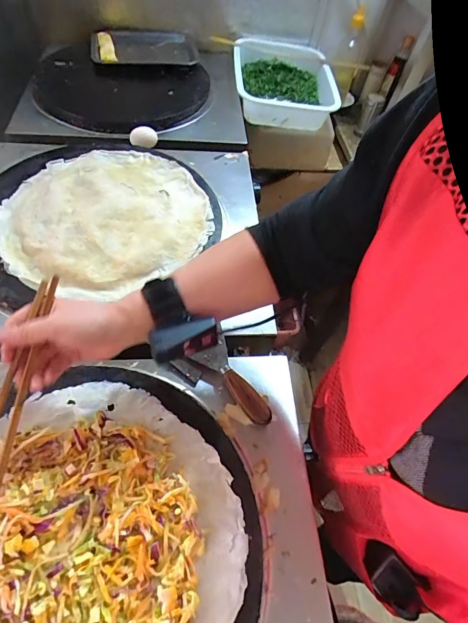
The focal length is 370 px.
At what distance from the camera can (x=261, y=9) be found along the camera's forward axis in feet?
3.11

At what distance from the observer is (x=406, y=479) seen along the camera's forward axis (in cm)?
29.0

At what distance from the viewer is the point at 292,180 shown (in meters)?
1.01

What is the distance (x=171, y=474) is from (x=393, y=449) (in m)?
0.23

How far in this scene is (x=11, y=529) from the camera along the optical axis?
0.34m

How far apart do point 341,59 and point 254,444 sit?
1040mm

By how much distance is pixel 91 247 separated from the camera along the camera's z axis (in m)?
0.55

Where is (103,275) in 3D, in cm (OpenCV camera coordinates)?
(-18.5, -5.2, 52.4)

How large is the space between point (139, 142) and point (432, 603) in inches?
33.75

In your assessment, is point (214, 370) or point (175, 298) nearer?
point (175, 298)

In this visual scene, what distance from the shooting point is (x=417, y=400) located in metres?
0.26

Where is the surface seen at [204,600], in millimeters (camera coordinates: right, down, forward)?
(-27, 272, 347)

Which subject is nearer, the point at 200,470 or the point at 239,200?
the point at 200,470

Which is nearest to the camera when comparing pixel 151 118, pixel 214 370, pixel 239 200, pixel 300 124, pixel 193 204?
pixel 214 370

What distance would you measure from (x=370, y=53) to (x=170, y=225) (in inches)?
33.97

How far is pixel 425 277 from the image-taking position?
0.25 metres

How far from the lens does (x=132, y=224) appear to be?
0.58m

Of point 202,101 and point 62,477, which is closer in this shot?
point 62,477

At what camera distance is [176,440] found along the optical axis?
42.7 cm

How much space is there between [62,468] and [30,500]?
0.04 m

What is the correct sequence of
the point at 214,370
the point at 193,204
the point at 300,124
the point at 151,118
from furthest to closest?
the point at 300,124 → the point at 151,118 → the point at 193,204 → the point at 214,370

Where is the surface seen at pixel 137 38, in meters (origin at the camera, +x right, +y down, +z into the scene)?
(-0.239, -0.675, 0.912)

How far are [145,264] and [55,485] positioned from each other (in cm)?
30.0
